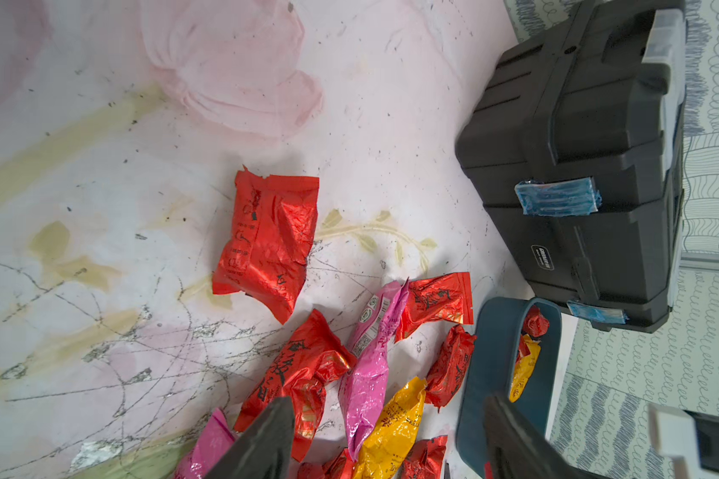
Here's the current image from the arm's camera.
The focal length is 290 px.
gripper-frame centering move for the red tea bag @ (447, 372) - right: 0.065 metres and down: 0.170 metres
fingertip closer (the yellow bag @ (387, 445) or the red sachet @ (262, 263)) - the red sachet
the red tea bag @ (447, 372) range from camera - 0.319 metres
